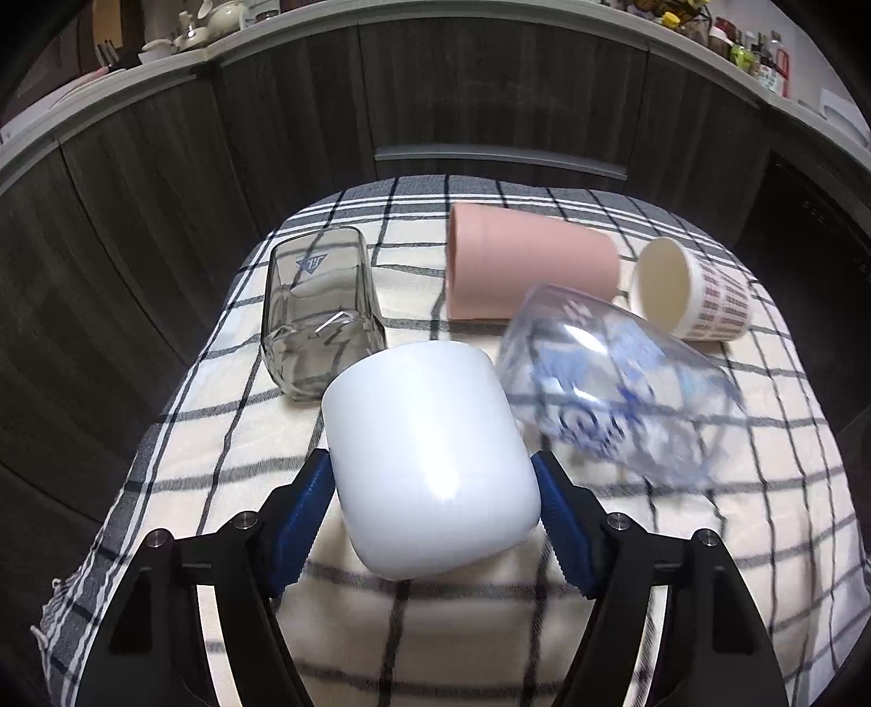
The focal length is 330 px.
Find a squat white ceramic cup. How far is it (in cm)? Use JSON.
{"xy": [430, 463], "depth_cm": 8.5}
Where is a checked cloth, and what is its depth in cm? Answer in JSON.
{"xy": [436, 642], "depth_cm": 10.9}
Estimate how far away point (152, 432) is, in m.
0.172
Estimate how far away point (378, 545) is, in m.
0.083
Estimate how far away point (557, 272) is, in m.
0.176
